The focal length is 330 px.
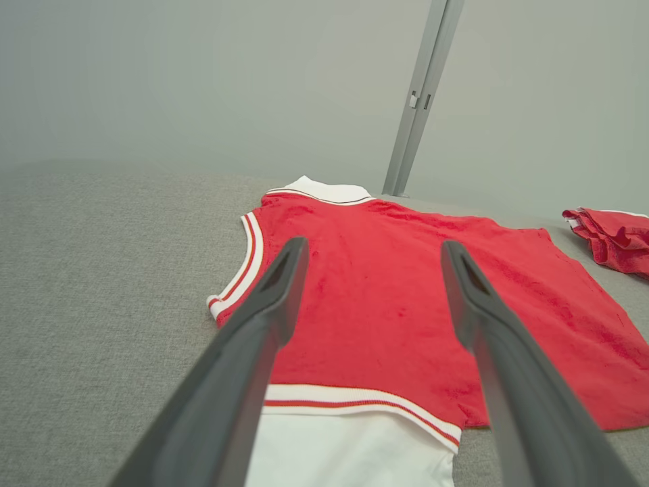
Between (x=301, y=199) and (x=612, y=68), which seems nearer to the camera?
(x=301, y=199)

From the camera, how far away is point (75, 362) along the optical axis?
0.712 feet

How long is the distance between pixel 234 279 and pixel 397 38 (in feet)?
2.080

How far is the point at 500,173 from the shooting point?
0.853 meters

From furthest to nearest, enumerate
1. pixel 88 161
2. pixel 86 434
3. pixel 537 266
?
pixel 88 161, pixel 537 266, pixel 86 434

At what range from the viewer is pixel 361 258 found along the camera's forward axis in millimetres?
334

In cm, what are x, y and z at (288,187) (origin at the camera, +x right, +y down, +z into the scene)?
(-5.0, -8.2, 48.4)

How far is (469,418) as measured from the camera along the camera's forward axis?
0.706ft

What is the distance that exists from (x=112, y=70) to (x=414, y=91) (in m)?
0.615

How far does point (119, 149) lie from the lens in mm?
742

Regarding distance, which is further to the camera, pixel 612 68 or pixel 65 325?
pixel 612 68

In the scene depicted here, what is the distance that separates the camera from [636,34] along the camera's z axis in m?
0.681

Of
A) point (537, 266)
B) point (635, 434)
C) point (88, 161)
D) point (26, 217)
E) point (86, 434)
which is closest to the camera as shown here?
point (86, 434)

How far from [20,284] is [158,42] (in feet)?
1.870

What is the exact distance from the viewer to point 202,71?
672 mm

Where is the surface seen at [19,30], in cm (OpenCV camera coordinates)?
(-55.9, -38.9, 61.5)

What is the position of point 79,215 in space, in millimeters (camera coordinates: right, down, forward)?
(-236, -28, 340)

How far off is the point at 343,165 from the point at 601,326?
61.4cm

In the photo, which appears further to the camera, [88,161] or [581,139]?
[581,139]

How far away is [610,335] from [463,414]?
7.77 inches

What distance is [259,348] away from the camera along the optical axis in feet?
0.248

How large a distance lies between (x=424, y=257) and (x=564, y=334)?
14.9 centimetres

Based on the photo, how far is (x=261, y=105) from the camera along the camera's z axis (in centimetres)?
71.4
